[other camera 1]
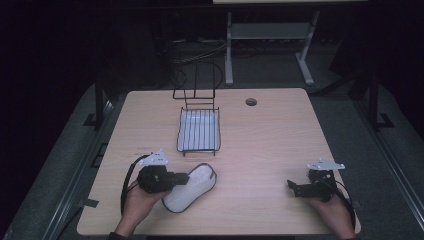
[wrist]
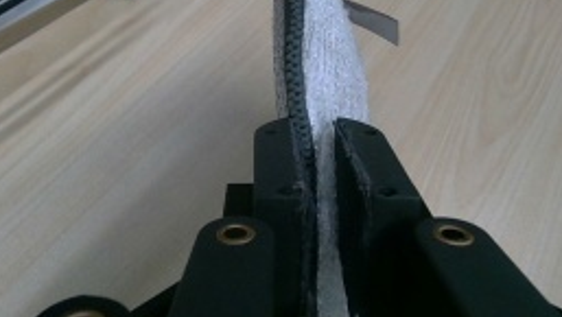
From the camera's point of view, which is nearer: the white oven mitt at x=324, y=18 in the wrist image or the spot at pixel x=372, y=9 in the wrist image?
It looks like the white oven mitt at x=324, y=18 in the wrist image is nearer.
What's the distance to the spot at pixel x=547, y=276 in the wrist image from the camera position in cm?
Looks like 21.1 centimeters.
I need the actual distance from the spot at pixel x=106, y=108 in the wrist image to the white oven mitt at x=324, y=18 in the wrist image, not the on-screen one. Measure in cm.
Straight line: 10.6 centimeters.
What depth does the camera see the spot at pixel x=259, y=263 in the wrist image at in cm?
Roughly 6.6 centimeters from the viewpoint.
